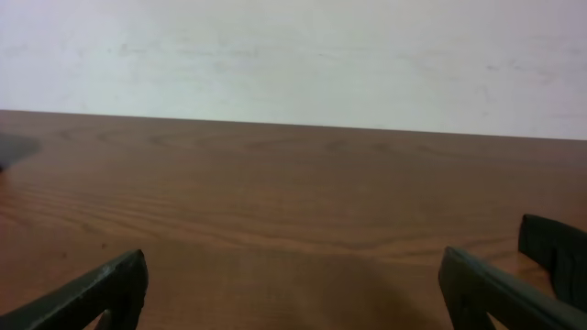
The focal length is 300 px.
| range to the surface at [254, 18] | 532 millimetres. |
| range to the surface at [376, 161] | 485 millimetres. |
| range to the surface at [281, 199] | 398 millimetres. |
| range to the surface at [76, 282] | 70 millimetres. |
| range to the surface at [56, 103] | 682 millimetres. |
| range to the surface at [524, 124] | 552 millimetres. |
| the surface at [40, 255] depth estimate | 311 millimetres. |
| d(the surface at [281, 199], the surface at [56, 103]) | 631 millimetres. |
